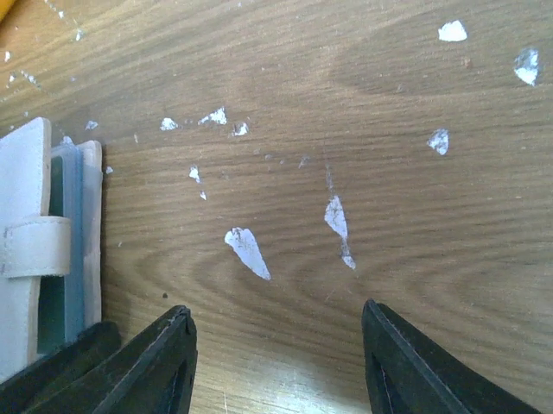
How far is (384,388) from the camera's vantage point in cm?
8.4

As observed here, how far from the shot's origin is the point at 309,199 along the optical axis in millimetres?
110

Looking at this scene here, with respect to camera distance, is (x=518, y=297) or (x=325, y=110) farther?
(x=325, y=110)

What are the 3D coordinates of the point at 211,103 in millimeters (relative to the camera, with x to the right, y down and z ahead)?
(-26, -41, 130)

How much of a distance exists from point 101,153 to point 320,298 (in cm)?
11.9

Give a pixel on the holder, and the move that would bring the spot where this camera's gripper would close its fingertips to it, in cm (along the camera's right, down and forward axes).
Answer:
(22, 224), offset (-9.8, -2.7, 3.2)

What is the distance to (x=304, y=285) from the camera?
11.0 centimetres

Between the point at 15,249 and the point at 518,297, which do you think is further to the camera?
the point at 15,249

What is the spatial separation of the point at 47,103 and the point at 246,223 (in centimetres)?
13.9

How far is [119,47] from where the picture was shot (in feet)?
0.506

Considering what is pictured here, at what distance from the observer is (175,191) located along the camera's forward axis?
13.5cm

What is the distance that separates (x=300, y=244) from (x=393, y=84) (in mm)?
57

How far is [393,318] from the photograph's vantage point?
81 mm

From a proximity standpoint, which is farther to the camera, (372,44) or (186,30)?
(186,30)

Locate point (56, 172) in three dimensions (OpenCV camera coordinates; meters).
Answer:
(-0.096, -0.016, 0.145)

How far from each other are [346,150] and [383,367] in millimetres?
62

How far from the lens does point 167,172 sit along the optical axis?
138mm

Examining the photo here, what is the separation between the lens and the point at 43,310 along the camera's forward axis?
0.452ft
